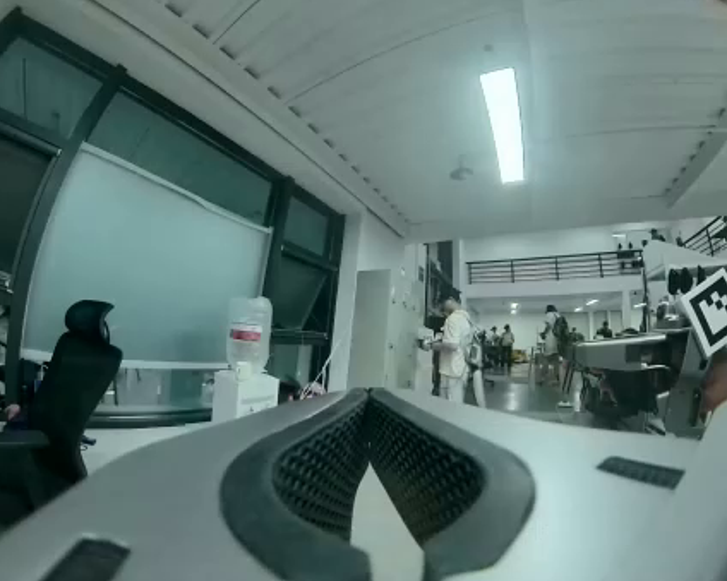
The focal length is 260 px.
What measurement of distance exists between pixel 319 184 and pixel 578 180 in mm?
2817

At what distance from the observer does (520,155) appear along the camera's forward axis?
1.628 m

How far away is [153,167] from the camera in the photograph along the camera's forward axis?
141.2 centimetres

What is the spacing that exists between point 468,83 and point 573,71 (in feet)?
2.461

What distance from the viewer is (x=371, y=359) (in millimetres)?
2568

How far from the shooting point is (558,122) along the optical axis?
156.8 cm

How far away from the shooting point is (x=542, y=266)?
4.966 metres

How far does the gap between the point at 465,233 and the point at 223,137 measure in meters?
3.141

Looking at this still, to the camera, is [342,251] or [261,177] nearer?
[261,177]

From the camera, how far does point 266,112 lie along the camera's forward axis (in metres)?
1.666

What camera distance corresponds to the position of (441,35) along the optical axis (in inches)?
43.37

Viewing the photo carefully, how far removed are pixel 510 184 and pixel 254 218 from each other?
8.918 ft

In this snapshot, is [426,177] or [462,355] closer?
[462,355]

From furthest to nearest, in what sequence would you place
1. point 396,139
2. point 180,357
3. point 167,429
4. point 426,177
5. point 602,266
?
point 602,266, point 426,177, point 396,139, point 180,357, point 167,429

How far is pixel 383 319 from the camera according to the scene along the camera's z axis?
8.474ft

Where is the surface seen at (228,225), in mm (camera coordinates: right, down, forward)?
(-1093, -516, 1919)

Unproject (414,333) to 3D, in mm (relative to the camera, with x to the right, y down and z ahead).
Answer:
(545, 467, 2771)

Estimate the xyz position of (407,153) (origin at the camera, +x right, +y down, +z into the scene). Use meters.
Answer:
(0.426, -1.319, 2.279)

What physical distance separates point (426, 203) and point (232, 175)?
2.311 metres

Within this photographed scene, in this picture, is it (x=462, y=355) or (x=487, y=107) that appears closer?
(x=487, y=107)

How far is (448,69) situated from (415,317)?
7.948 ft

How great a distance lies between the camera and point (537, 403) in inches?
135.11

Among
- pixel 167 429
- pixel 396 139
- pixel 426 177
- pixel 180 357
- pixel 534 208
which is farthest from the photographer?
pixel 534 208
